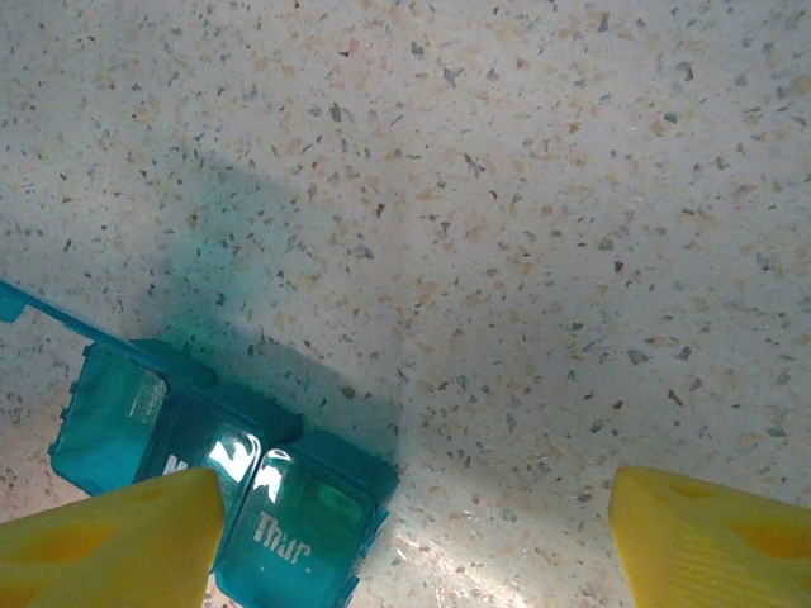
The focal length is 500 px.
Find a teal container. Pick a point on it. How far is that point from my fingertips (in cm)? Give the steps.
Where the fingertips would meet: pixel (414, 493), depth: about 9.3 cm
Teal container: pixel (313, 512), depth: about 10.9 cm
Ahead = object depth - fingertip depth = 10.9 - 9.3 = 1.6 cm
Right of the fingertips: about -2.2 cm
Down from the fingertips: about 1.0 cm
Straight-line distance = sqrt(ahead^2 + right^2 + down^2) = sqrt(1.6^2 + (-2.2)^2 + 1.0^2) = 2.9 cm
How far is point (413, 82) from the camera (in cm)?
12.7
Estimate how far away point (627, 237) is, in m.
0.113
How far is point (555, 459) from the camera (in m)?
0.117
